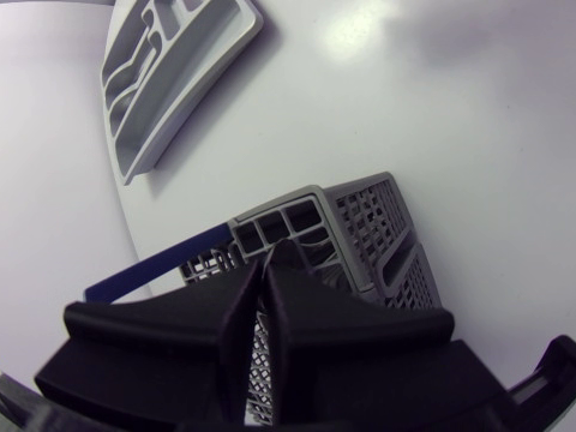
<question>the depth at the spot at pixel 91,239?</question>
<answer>52.5 cm</answer>
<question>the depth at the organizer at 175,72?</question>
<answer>32.0 cm</answer>
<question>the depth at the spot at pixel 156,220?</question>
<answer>47.1 cm</answer>
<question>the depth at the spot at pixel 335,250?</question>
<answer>11.2 cm</answer>
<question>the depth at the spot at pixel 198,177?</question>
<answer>35.9 cm</answer>
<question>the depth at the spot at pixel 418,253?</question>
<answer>18.7 cm</answer>
